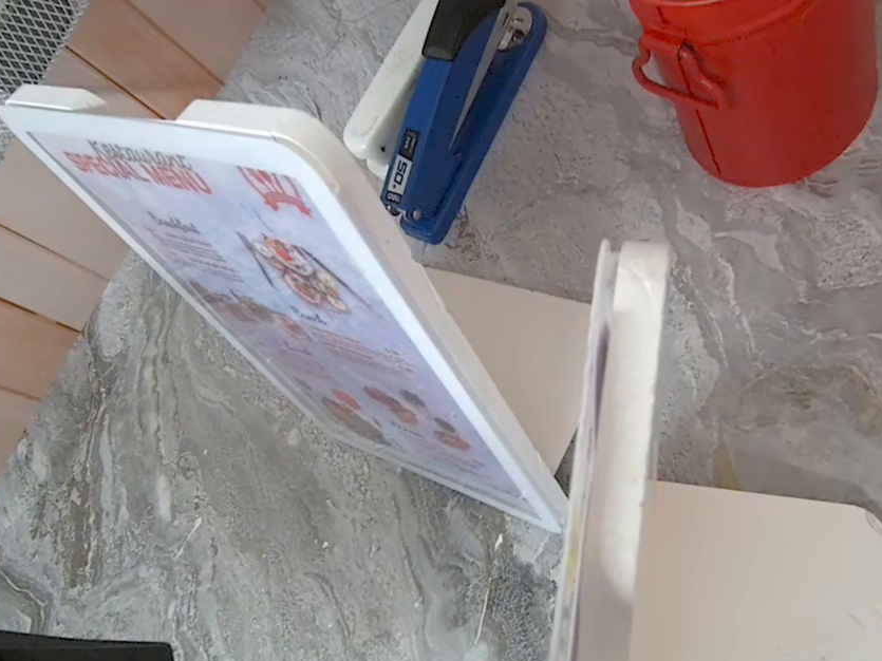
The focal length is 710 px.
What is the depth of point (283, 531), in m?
0.423
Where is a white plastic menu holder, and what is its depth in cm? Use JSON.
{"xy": [231, 191], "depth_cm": 20.4}
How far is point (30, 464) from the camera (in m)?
0.560
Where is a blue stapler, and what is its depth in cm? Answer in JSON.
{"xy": [485, 29], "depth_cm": 41.0}
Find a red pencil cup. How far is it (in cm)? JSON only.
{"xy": [759, 59], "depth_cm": 26.9}
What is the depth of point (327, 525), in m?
0.410
